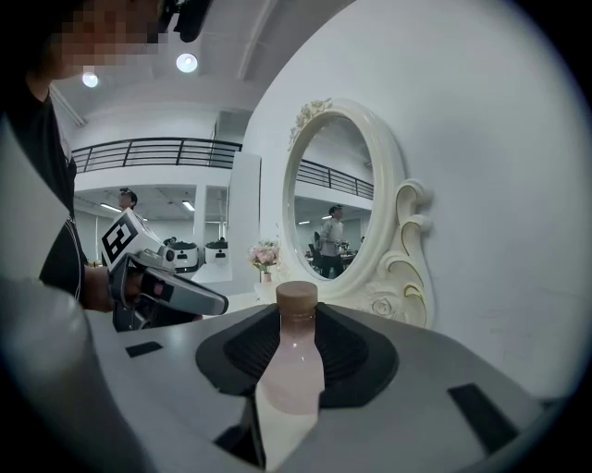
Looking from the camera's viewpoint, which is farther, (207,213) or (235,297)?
(207,213)

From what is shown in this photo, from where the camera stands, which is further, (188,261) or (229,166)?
(229,166)

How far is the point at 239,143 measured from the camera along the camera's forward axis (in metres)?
3.234

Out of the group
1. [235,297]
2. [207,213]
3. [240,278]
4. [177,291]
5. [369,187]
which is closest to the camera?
[177,291]

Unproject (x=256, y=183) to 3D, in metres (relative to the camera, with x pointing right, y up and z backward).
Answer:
(-0.357, 0.482, -1.199)

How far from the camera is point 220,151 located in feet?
9.713

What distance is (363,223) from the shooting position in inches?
11.99

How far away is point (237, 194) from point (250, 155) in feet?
1.344

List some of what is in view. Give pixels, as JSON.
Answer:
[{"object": "small container", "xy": [295, 362]}]

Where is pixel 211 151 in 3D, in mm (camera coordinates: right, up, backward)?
(-2106, 2106, -2859)

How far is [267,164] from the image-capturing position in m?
1.041

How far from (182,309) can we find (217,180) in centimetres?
342.3

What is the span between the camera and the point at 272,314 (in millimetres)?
90

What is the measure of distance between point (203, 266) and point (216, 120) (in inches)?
166.63

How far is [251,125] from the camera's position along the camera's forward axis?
2.087 m

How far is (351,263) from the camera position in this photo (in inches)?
12.09

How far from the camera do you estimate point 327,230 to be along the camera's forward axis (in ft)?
1.446

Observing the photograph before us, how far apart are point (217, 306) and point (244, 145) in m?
3.336
